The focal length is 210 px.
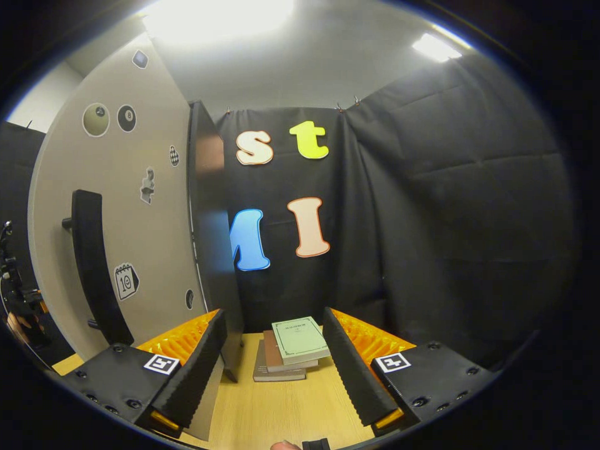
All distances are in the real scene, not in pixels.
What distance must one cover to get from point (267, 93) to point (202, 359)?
130.3 cm

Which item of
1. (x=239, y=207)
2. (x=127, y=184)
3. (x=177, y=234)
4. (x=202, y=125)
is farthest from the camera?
(x=239, y=207)

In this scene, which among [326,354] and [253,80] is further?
[253,80]

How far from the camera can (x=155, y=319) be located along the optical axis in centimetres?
17.3

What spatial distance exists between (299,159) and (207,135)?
53.0 centimetres

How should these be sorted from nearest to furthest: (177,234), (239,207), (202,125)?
(177,234), (202,125), (239,207)

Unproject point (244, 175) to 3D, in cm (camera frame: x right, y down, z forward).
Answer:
(-24.5, -25.2, 84.4)

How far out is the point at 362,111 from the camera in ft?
2.823

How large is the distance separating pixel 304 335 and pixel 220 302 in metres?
0.314

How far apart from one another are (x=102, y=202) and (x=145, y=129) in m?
0.151

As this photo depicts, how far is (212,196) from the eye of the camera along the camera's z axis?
0.494 metres

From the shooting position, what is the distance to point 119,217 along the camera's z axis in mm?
145

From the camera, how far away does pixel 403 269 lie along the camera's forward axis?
73.2 cm

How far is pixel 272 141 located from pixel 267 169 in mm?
181

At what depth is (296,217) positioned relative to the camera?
2.897 ft

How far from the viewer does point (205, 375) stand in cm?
7.0

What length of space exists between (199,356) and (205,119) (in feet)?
1.926

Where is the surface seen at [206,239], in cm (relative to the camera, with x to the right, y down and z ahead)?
(-20.6, 3.5, 40.7)

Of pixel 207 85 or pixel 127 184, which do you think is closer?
pixel 127 184

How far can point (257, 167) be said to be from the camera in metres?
0.867

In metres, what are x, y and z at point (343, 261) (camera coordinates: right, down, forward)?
(0.202, 0.187, 0.886)

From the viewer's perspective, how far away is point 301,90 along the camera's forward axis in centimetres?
98.9
